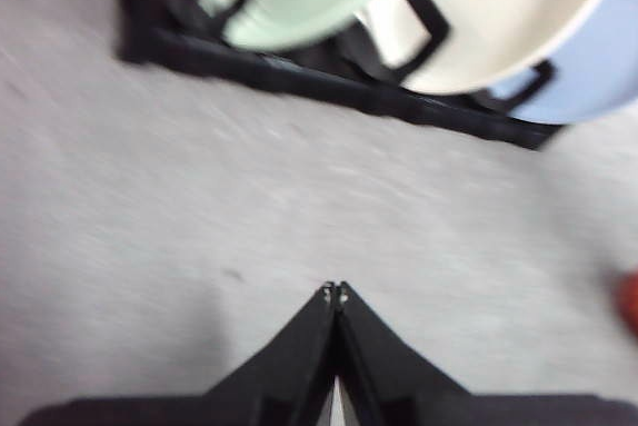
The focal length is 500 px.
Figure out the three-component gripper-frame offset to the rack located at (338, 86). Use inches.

0.1 to the right, then 0.9 up, then 9.1 forward

